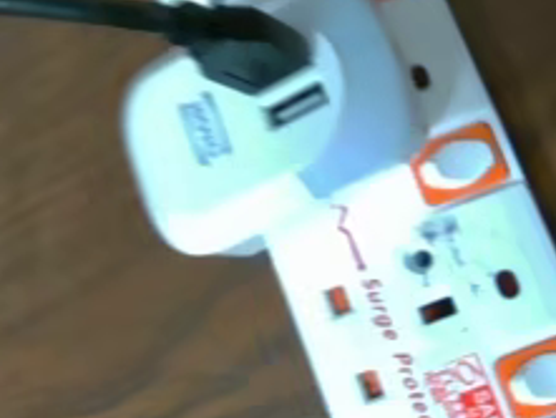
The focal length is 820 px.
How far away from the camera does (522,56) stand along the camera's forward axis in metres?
0.221

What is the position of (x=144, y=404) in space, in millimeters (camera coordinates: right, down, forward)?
(-42, 61, 251)

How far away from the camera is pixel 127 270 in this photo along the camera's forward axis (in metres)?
0.258

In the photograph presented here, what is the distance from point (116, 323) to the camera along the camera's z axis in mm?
257

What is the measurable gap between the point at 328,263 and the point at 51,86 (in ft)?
0.405

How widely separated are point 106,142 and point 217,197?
0.304 feet

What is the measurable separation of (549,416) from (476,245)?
43mm

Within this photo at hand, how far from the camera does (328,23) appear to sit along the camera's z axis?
0.178m

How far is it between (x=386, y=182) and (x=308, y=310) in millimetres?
38

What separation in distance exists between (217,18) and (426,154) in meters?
0.072

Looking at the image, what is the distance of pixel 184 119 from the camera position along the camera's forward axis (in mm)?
190

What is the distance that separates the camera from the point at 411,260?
200mm

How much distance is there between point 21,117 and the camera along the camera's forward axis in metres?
0.277

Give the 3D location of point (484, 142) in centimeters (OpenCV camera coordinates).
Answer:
(5.0, -1.6, 20.3)

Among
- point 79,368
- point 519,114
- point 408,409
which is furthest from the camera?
point 79,368

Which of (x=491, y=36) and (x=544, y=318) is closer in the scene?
(x=544, y=318)

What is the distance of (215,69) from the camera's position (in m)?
0.167

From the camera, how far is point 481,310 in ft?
0.638

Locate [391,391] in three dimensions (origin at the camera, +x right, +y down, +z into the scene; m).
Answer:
(0.028, 0.045, 0.200)

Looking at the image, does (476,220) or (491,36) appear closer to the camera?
(476,220)

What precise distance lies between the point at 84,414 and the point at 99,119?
0.096 m

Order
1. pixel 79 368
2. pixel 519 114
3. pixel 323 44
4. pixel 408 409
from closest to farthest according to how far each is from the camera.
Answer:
pixel 323 44 < pixel 408 409 < pixel 519 114 < pixel 79 368

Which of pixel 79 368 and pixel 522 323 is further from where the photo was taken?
pixel 79 368
